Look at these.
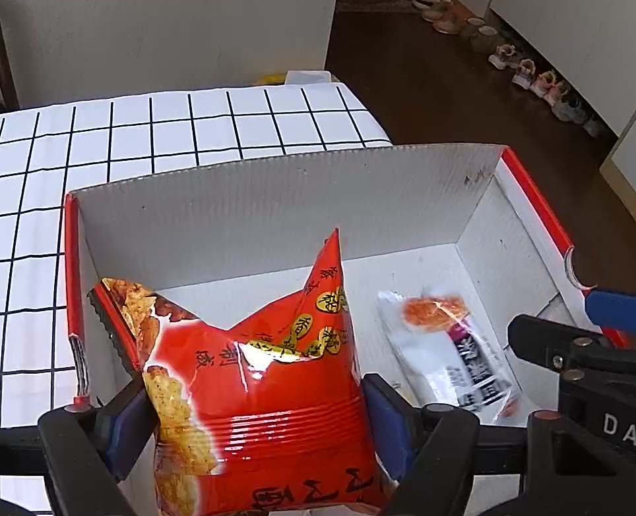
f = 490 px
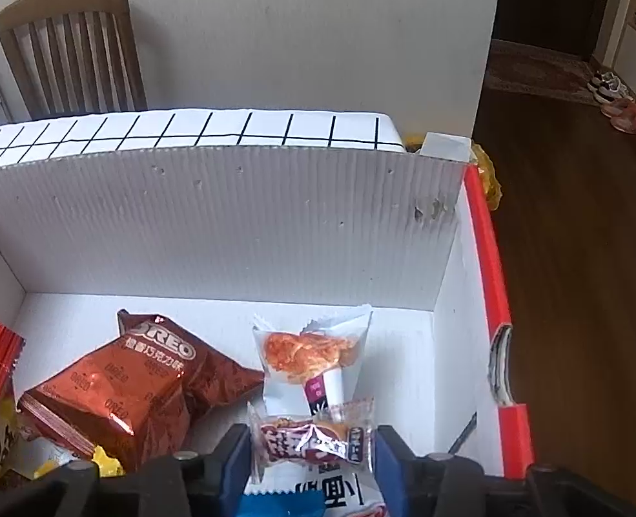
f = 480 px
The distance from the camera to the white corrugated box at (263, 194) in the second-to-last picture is 27.8 centimetres.
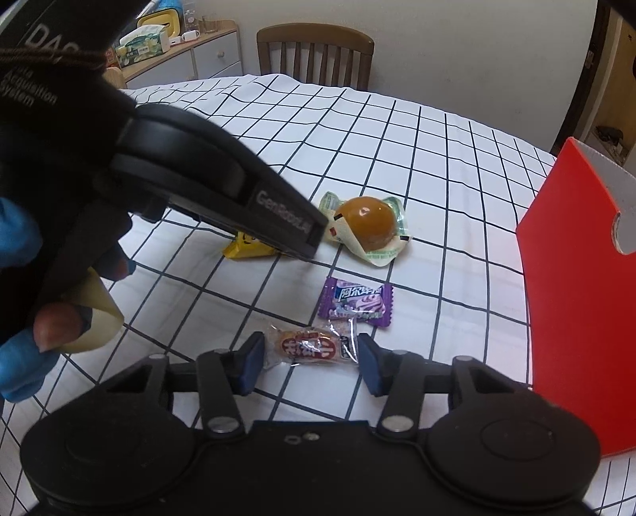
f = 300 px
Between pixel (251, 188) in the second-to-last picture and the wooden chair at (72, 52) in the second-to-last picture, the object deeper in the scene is the wooden chair at (72, 52) in the second-to-last picture.
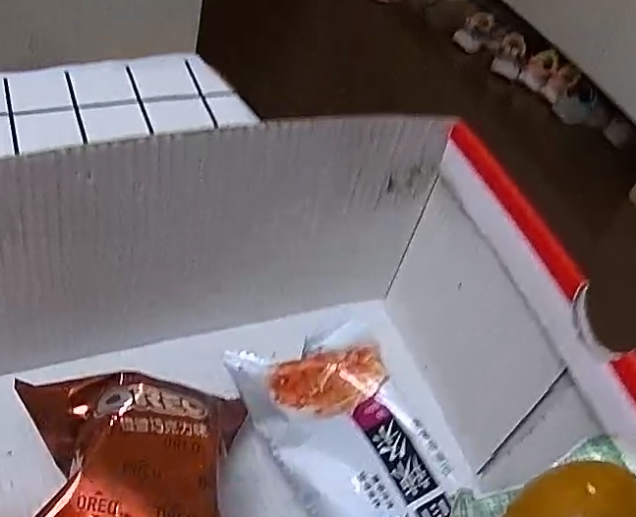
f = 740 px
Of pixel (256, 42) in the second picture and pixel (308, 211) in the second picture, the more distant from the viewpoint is pixel (256, 42) in the second picture.
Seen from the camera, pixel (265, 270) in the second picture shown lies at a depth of 25.7 centimetres.
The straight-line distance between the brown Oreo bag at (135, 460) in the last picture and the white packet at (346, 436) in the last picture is 7.7 centimetres.
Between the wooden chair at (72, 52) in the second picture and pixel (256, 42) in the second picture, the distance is 45.1 centimetres.
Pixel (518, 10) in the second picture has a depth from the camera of 216.3 centimetres.
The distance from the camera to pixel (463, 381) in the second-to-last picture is 7.3 centimetres.
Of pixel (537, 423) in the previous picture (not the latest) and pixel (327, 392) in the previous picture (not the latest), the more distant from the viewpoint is pixel (327, 392) in the previous picture (not the latest).
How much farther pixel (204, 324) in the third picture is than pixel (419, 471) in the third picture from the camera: 13.1 centimetres.
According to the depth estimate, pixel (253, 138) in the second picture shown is 39.4 centimetres from the camera.
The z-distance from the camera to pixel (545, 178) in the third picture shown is 28.1 centimetres.
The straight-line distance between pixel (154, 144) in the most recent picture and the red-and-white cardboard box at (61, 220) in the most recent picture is 3.9 centimetres.
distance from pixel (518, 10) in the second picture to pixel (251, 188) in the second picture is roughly 258.7 centimetres
